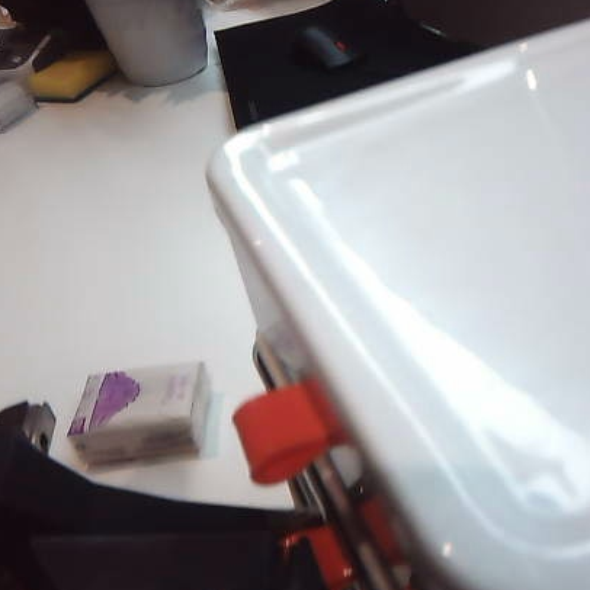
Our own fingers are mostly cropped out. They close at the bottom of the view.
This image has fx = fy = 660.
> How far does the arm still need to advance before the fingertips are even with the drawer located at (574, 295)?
Around 1.4 in
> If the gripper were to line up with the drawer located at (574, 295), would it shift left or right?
Right
